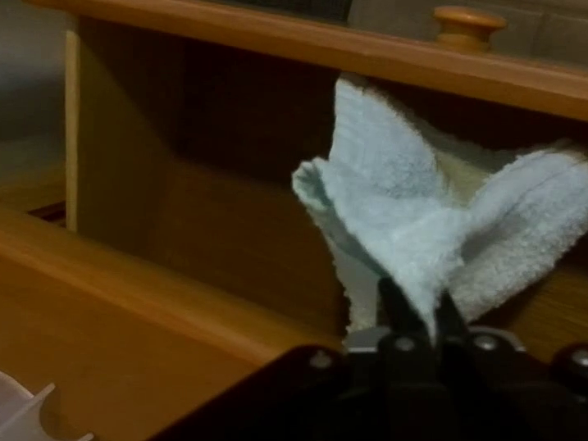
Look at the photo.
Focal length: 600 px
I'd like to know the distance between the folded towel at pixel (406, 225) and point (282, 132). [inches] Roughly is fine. 13 in.
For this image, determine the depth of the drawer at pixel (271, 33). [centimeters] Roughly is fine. 33 cm.
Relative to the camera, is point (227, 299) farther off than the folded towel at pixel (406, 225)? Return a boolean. True
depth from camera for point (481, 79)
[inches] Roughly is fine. 11 in.
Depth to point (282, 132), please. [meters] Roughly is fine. 0.49 m.
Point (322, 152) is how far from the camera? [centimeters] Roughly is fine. 48 cm.
